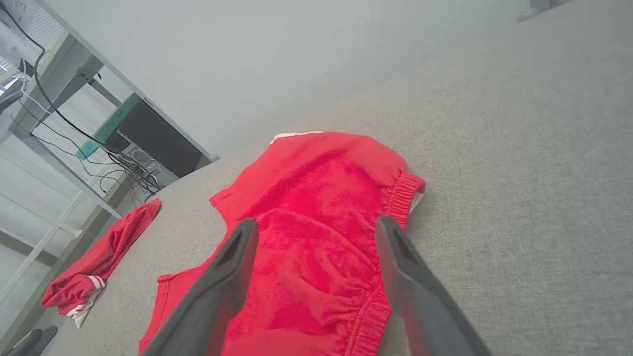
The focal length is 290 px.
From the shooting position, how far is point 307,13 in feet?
2.033

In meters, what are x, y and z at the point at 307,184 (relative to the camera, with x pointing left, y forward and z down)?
(0.010, 0.316, 0.007)

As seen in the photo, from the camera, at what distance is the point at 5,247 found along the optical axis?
57.94 inches

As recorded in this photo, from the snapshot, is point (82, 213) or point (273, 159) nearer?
point (273, 159)

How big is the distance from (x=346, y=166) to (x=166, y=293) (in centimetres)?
26.4

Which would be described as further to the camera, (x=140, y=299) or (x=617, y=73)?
(x=140, y=299)

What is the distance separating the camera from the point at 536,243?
6.97 inches

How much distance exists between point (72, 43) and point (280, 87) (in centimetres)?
58.7

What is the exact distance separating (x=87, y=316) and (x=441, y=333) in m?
0.610

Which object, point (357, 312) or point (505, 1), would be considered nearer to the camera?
point (357, 312)

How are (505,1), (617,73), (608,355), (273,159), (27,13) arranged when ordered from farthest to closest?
(27,13)
(505,1)
(273,159)
(617,73)
(608,355)

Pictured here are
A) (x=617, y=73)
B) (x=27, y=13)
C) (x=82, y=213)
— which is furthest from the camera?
(x=82, y=213)

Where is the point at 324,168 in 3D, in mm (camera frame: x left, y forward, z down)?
(-9, 316, -10)

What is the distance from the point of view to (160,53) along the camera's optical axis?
0.755 metres

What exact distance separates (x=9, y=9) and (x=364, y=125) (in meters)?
1.174

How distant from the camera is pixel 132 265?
47.6 centimetres

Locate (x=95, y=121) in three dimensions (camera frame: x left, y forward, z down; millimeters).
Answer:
(1412, 1826, -360)

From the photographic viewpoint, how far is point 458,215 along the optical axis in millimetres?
216

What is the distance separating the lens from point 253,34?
2.208ft

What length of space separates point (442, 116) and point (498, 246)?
5.90 inches

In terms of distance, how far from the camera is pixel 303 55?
27.21 inches

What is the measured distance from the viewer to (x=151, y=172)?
1293mm

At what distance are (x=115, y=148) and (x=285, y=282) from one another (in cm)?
130.5
